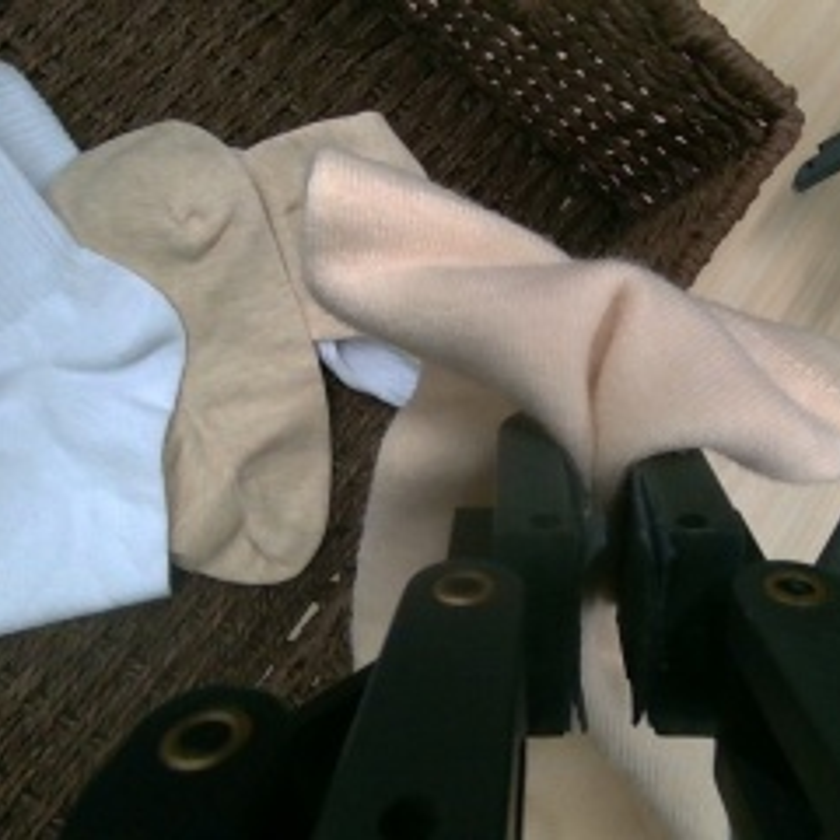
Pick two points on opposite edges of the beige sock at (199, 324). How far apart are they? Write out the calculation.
Physical size ≈ 16.2 cm
Edge pixels: (135, 135), (286, 576)
Size in pixels = √((286 - 135)² + (576 - 135)²) = 466 px
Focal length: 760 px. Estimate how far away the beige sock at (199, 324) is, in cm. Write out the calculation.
Depth = focal length × physical size / size in pixels = 760 × 16.2 / 466 = 26.4 cm
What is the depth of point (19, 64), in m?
0.271
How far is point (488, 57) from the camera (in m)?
0.306
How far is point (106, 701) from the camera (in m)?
0.258
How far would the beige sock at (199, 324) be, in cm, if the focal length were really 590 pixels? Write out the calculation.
Depth = focal length × physical size / size in pixels = 590 × 16.2 / 466 = 20.5 cm
